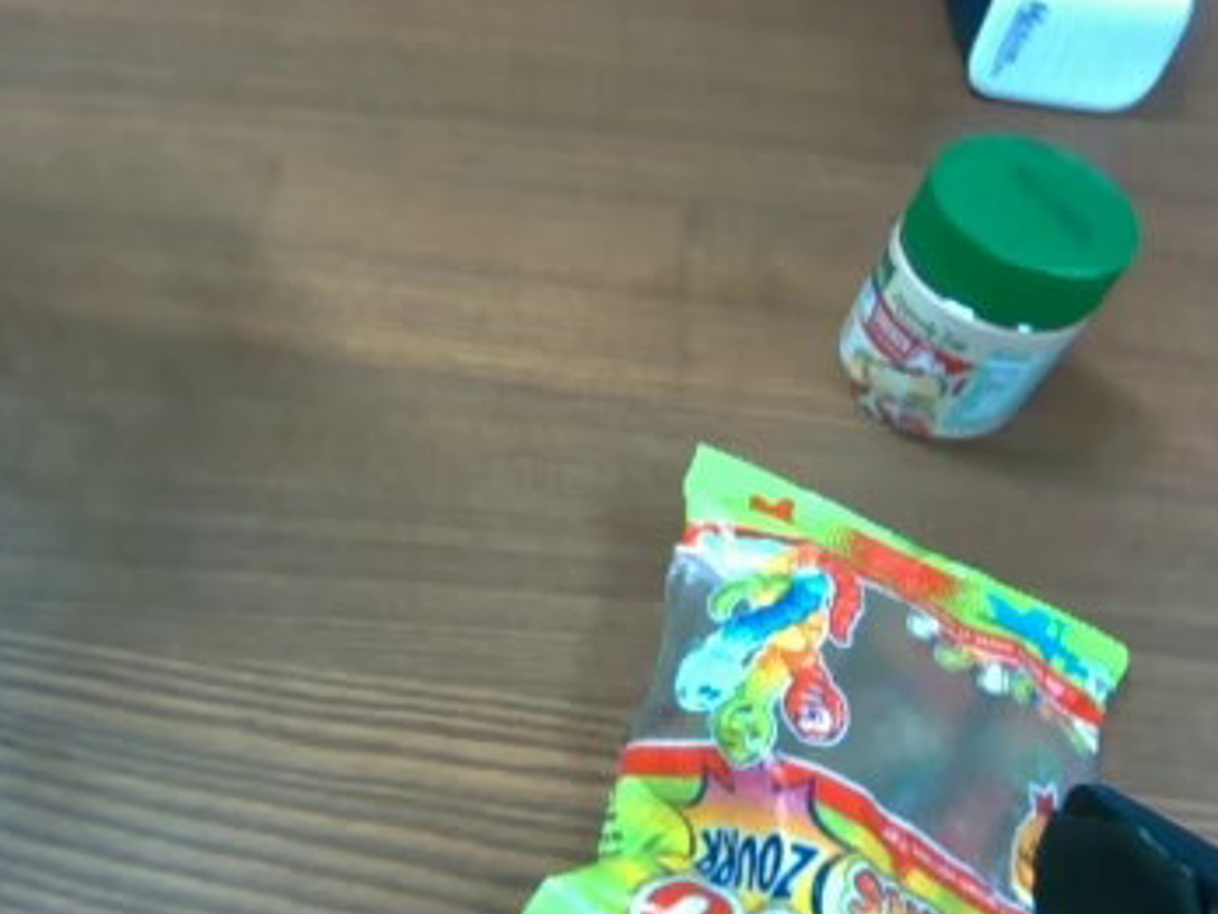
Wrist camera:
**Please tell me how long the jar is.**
4.1 inches

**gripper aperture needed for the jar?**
2.5 inches

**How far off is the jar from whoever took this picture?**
13.3 inches

